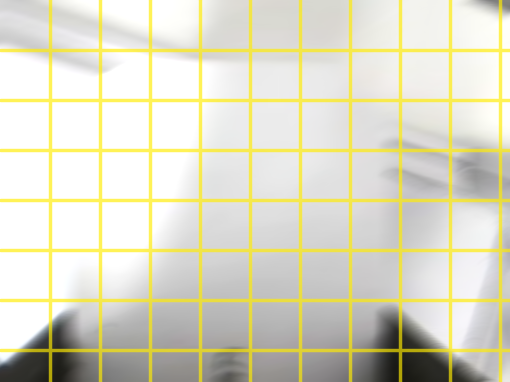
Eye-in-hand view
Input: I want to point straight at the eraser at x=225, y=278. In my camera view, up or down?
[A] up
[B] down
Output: [A]
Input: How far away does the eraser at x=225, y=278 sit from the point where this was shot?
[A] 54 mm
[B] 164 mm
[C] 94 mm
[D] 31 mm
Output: [C]
